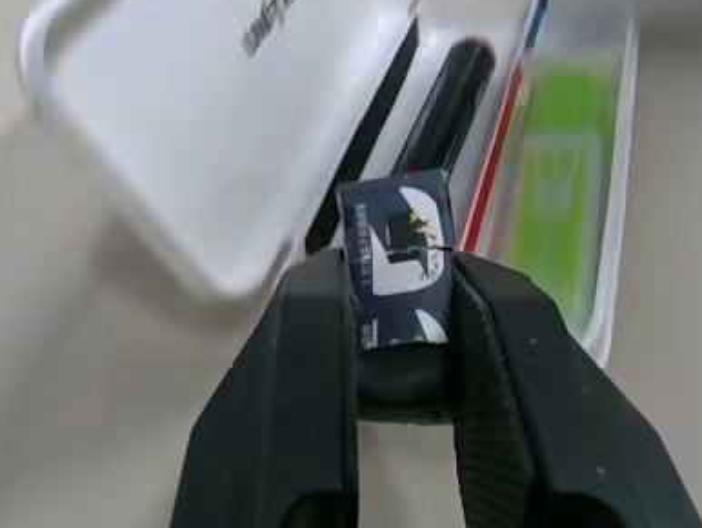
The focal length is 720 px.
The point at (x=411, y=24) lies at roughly 29 centimetres from the camera.
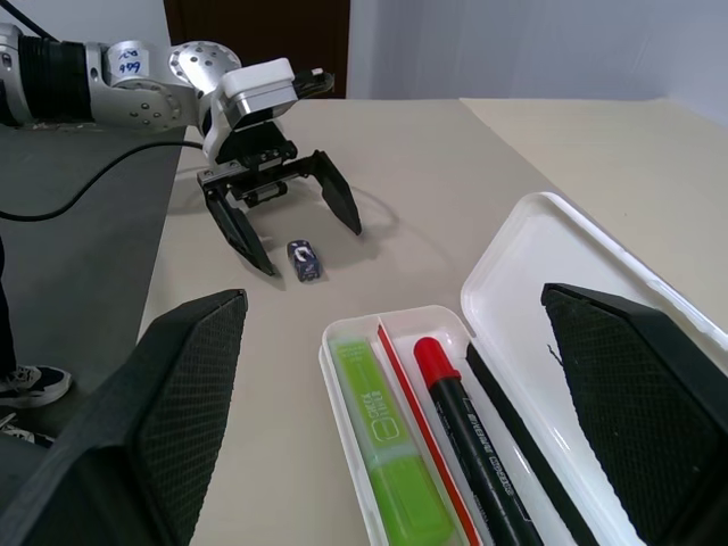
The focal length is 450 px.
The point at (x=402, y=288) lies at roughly 33 centimetres from the camera.
